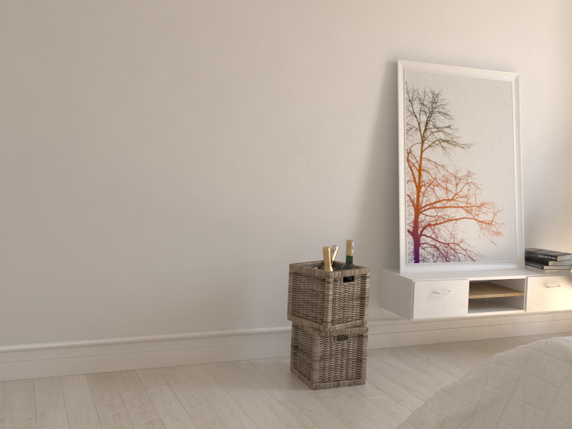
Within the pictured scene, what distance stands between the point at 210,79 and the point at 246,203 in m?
0.65

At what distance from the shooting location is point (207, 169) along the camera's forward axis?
3294mm

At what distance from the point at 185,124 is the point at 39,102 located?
0.66 meters

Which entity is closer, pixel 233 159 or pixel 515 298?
pixel 233 159

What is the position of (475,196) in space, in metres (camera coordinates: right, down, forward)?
(1.09, -0.10, 3.78)

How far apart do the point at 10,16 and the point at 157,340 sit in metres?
1.63

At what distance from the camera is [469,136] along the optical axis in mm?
3776

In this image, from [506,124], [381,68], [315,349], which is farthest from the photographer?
[506,124]

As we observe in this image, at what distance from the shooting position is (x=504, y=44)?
3892 mm

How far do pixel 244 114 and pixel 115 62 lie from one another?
669 mm

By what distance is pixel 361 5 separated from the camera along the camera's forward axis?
3.51m

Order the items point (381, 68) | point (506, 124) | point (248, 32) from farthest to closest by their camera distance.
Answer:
1. point (506, 124)
2. point (381, 68)
3. point (248, 32)

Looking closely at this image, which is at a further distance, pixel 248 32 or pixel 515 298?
pixel 515 298

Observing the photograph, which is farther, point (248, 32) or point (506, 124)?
point (506, 124)

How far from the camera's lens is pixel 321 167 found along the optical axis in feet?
11.6

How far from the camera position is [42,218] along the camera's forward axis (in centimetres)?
304

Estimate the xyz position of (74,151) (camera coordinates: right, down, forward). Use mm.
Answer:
(-964, -287, 3054)

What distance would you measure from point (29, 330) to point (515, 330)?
2.76 meters

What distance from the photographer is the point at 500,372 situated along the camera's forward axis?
2.19 m

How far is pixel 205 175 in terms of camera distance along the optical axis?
3.29 m

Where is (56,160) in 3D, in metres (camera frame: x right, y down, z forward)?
(-1.04, -0.25, 3.03)

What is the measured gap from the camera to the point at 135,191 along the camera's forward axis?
3.18 metres

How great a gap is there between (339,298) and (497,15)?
2024 millimetres
